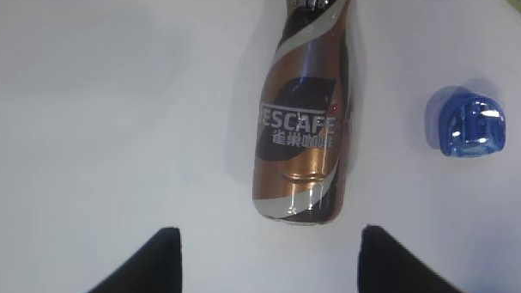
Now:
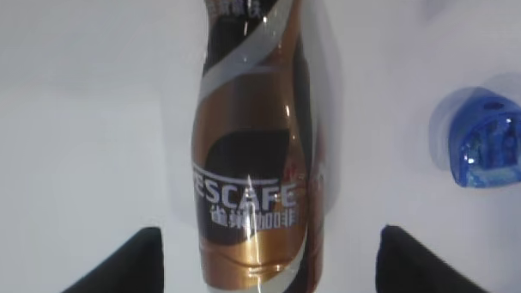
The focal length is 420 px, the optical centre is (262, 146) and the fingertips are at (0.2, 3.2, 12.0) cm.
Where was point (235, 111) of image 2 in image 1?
[301, 64]
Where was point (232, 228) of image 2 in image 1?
[287, 146]
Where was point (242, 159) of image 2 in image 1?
[302, 95]
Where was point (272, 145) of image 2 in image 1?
[323, 88]
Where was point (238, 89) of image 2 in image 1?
[304, 52]
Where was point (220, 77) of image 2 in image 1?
[292, 45]
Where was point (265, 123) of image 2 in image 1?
[320, 73]
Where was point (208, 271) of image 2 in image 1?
[258, 188]
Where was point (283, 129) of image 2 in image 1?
[332, 79]
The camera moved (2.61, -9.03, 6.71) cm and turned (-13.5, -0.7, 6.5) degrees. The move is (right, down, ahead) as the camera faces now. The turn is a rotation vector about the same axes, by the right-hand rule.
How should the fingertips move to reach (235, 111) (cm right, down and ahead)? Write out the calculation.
In image 1: (301, 64)
Lens distortion: small
Corrected for the turn = (301, 64) rotated by (13.5, 0.7, -6.5) degrees = (293, -50)
Disparity in y = -50 - 111 = -161 px
Pixels from centre = -50 - 146 = -196 px
Depth = (focal length × move down - pixels from centre × move ahead) / disparity = (420 × (-9.03) - (-196) × 6.71) / (-161) = (-3792.6 - (-1315.16)) / (-161) = -2477.44 / (-161) = 15.4 cm
Right of the camera = (x - centre x) × depth / focal length = (235 - 262) × 15.4 / 420 = -1.0 cm
Down from the camera = (y - centre y) × depth / focal length = (111 - 146) × 15.4 / 420 = -1.3 cm
Offset = (right, down, depth) - fingertips = (-1.0, -1.3, 15.4) - (0.2, 3.2, 12.0) = (-1.2, -4.5, 3.4) cm
Between the fingers? no
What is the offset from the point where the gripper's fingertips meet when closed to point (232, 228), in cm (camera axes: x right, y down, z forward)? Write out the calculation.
In image 1: (287, 146)
Lens distortion: small
Corrected for the turn = (287, 146) rotated by (13.5, 0.7, -6.5) degrees = (287, 42)
Disparity in y = 42 - 228 = -186 px
Pixels from centre = 42 - 146 = -104 px
Depth = (focal length × move down - pixels from centre × move ahead) / disparity = (420 × (-9.03) - (-104) × 6.71) / (-186) = (-3792.6 - (-697.84)) / (-186) = -3094.76 / (-186) = 16.6 cm
Right of the camera = (x - centre x) × depth / focal length = (232 - 262) × 16.6 / 420 = -1.2 cm
Down from the camera = (y - centre y) × depth / focal length = (228 - 146) × 16.6 / 420 = 3.2 cm
Offset = (right, down, depth) - fingertips = (-1.2, 3.2, 16.6) - (0.2, 3.2, 12.0) = (-1.4, 0.0, 4.6) cm
Between the fingers? no
